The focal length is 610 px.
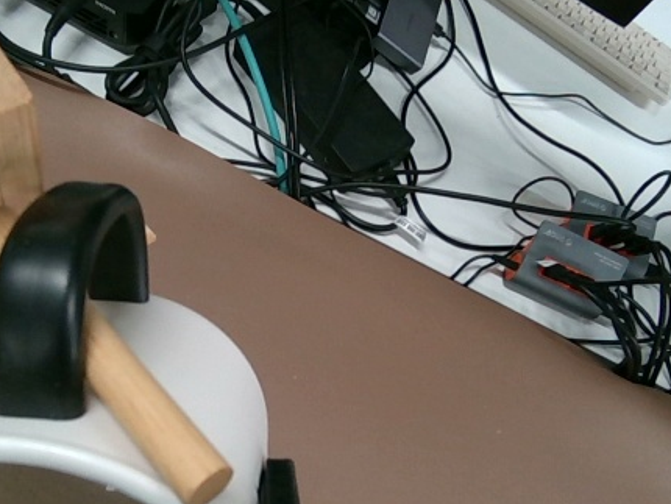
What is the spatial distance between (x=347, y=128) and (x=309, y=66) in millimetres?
69

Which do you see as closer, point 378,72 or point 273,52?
point 273,52

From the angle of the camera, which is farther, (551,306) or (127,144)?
(551,306)

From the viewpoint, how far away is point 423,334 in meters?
0.518

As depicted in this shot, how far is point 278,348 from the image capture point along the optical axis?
0.469 m

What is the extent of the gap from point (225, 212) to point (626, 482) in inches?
16.23

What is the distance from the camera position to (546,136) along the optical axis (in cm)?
64.8

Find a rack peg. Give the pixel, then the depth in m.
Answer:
(141, 409), 0.103 m

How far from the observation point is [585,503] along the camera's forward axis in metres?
0.498

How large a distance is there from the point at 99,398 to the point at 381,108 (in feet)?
1.658

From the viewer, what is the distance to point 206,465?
0.328 ft

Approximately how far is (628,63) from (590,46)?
5.2cm

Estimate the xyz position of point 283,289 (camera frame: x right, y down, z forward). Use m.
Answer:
(-0.043, 0.031, 0.492)

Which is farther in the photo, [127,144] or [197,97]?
[197,97]

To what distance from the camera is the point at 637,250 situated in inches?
23.53

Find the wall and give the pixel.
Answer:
(170,373)

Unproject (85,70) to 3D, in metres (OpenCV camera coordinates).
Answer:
(-0.209, -0.151, 0.499)

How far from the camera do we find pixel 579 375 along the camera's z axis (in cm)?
55.3

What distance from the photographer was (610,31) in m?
0.775
